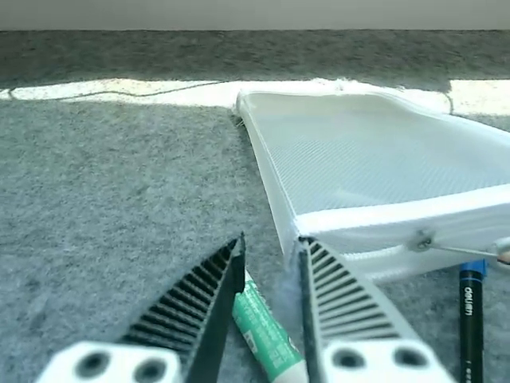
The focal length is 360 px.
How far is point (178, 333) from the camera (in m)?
0.083
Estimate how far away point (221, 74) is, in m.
0.359
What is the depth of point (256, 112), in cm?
30.5
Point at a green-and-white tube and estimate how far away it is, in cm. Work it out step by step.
Pixel: (268, 335)
Edge pixels: (248, 344), (279, 324)
Apparent size = sqrt((279 - 248)**2 + (344 - 324)**2) = 37 px
Physical size ~ 1.8 cm
Distance from the camera = focal length * physical size / apparent size = 360 * 1.8 / 37 = 17.5 cm
